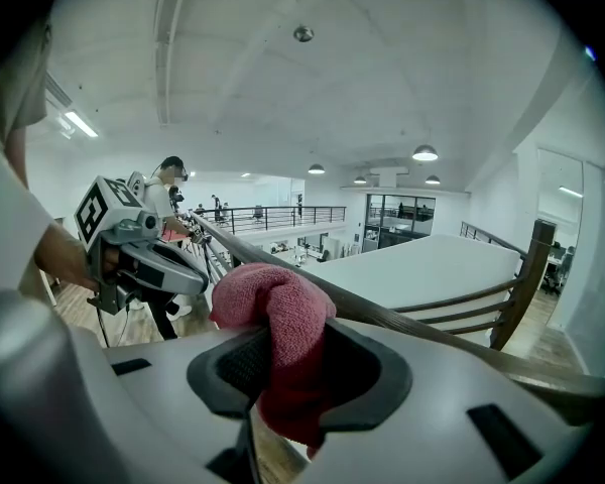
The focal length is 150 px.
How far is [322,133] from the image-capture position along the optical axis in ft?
14.751

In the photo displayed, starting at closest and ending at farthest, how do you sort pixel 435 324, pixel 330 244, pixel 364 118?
pixel 435 324
pixel 364 118
pixel 330 244

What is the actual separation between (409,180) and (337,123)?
14.495 feet

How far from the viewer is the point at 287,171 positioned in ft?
18.993

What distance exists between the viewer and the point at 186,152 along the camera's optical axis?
3381mm

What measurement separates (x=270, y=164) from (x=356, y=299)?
5.898 m

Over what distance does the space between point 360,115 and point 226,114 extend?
11.715ft

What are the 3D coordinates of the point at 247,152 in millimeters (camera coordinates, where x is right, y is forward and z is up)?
(-1804, 4506, 2958)

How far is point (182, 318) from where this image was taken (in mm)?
1441

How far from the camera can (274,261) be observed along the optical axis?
0.453 metres

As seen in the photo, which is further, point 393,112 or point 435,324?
point 393,112

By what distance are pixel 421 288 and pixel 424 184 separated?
657.3cm

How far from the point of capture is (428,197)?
581.4 centimetres

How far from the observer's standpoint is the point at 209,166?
13.146 feet

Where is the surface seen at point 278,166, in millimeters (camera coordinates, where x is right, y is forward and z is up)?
(-891, 5459, 2855)

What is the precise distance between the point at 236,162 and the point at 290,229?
338.8 cm

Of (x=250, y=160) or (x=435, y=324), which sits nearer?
(x=435, y=324)

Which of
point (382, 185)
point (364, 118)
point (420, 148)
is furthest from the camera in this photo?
point (382, 185)

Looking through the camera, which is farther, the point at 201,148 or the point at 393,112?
the point at 201,148

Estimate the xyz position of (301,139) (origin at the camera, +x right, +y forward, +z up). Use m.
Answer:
(-0.009, 4.941, 3.684)

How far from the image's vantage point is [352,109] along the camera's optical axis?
121.99 inches

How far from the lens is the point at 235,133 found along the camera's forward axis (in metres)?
3.934

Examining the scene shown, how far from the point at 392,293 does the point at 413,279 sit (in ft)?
1.048
